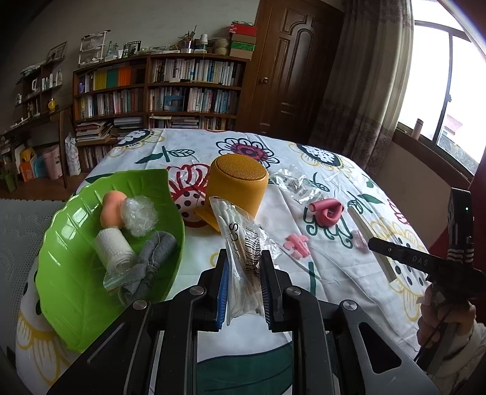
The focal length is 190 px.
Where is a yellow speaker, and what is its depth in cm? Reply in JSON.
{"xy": [238, 179], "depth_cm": 19.3}
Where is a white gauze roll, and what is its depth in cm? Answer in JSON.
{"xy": [114, 250], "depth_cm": 14.3}
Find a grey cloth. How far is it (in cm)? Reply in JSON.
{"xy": [157, 249], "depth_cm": 16.1}
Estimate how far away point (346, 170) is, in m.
0.51
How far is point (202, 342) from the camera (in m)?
0.13
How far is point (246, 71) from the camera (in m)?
1.23
